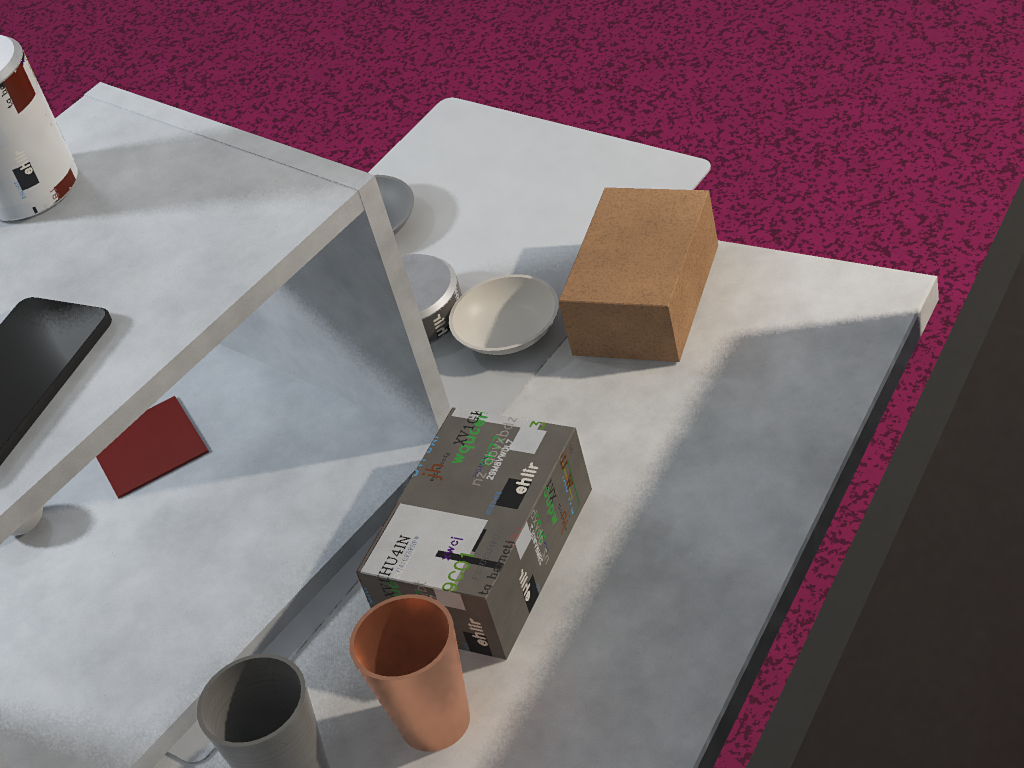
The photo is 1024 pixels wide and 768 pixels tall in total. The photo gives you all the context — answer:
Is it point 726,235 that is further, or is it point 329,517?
point 726,235

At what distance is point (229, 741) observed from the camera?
1176mm

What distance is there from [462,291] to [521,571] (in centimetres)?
35.1

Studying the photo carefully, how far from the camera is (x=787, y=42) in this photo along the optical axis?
9.008 ft

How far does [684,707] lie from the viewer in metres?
1.195

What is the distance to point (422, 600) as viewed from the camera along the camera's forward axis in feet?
3.888

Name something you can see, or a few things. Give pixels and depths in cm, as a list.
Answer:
- tile (151, 448): 144.7 cm
- cup (406, 649): 121.4 cm

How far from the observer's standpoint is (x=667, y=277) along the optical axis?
4.608ft

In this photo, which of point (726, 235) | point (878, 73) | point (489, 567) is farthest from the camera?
point (878, 73)

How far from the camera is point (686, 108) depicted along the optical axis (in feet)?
8.795

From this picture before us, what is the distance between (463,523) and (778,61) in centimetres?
162.0

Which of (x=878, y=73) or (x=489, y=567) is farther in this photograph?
(x=878, y=73)

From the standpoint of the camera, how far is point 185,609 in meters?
1.321

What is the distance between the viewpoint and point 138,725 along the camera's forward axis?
4.113 ft

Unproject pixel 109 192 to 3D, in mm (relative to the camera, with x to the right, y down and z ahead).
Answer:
(-279, -133, 1284)

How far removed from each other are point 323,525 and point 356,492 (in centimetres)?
3.7

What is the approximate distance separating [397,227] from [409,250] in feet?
0.078

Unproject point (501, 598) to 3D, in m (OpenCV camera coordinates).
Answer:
(-0.007, 0.142, 1.230)
